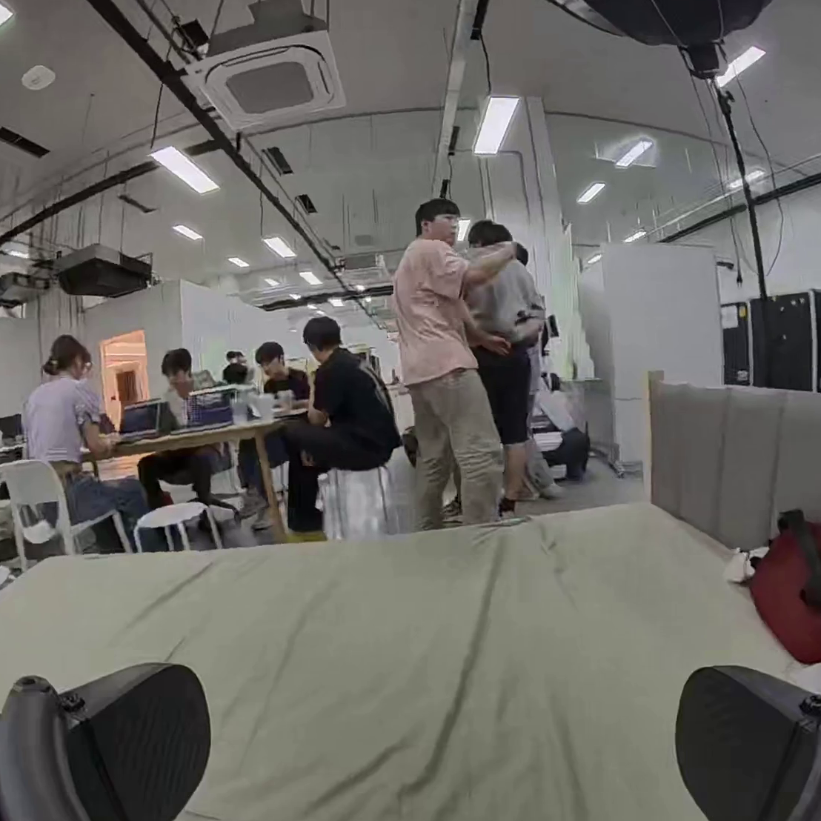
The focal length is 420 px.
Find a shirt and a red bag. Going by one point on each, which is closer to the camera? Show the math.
Shirt: at (428, 276), depth ≈ 174.1 cm
Red bag: at (804, 608), depth ≈ 44.3 cm
Depths: 44.3 < 174.1
Closer to the camera: red bag
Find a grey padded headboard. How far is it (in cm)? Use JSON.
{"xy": [759, 446], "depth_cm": 68.0}
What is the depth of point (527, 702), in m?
0.49
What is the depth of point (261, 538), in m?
2.45
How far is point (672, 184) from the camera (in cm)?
590.0
